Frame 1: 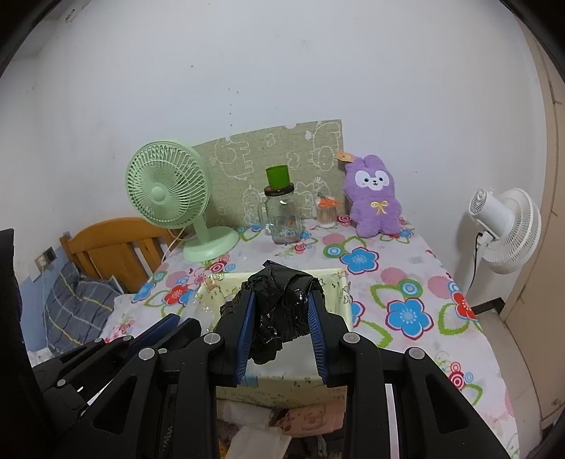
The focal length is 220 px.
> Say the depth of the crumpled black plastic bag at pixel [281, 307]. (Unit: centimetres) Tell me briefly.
11.8 centimetres or so.
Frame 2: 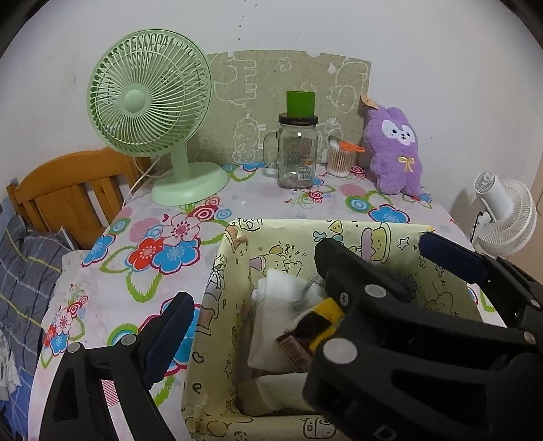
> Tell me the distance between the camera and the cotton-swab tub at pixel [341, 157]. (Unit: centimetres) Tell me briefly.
Estimated at 44.5 centimetres.
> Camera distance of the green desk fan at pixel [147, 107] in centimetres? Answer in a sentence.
Its depth is about 24.2 centimetres.
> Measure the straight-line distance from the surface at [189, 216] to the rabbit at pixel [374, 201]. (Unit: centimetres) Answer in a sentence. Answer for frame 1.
It's about 43.5 centimetres.
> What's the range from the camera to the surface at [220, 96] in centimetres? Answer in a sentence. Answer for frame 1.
That's 49.3 centimetres.
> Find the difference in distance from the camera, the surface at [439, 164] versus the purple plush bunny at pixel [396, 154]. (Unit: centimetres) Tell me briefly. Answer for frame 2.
13.1 centimetres more distance.
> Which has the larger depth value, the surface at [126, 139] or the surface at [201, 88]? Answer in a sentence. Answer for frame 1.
That's the surface at [126, 139].
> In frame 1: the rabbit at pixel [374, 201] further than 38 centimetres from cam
yes
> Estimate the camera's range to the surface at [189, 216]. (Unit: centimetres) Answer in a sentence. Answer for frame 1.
That's 46.7 centimetres.
